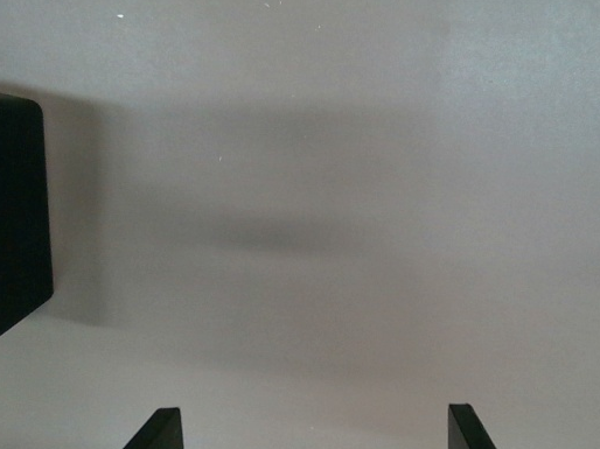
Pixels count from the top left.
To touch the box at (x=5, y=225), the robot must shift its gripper three hundred five millimetres to the left, fifty-two millimetres up and two hundred sixty-four millimetres forward.
